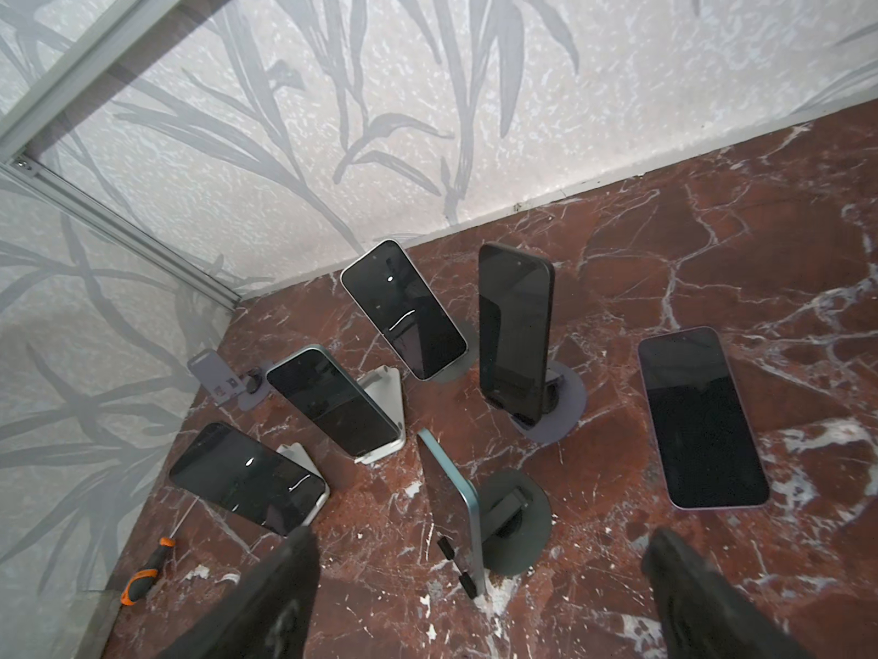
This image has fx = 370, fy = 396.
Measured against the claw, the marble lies right.
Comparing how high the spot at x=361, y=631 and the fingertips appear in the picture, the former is lower.
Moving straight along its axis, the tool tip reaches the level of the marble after 29 cm.
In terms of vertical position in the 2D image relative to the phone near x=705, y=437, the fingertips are further down.
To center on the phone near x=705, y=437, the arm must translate right.
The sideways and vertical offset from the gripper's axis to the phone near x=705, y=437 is 19 cm to the right and 12 cm down.
